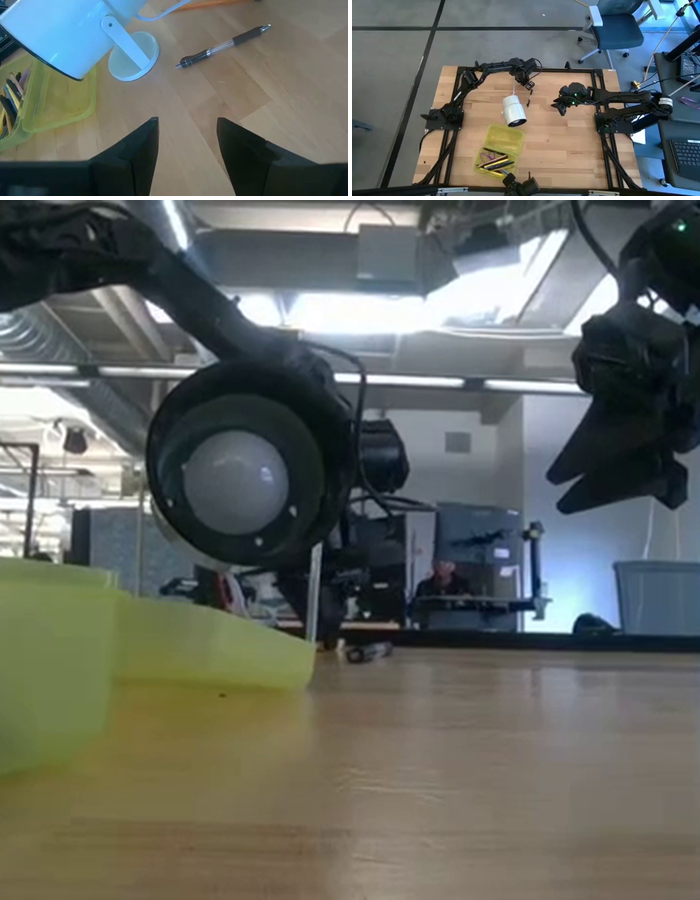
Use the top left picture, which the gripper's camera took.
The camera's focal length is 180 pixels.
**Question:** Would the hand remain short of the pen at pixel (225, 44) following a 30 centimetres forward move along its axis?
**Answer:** No.

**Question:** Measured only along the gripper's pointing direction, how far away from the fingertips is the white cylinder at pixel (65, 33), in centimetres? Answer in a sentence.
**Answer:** The remaining forward travel before the fingers are even with the white cylinder at pixel (65, 33) is 10.8 centimetres.

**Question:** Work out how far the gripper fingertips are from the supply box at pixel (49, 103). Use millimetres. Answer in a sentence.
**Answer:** Measured at the fingertips, my distance to the supply box at pixel (49, 103) is 375 millimetres.

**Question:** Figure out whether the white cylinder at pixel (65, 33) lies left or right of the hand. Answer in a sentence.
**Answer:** The white cylinder at pixel (65, 33) is positioned to the gripper's left.

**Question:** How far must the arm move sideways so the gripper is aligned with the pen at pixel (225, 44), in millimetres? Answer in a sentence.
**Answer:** Measured sideways from the fingers, the position of the pen at pixel (225, 44) is 68 millimetres right.

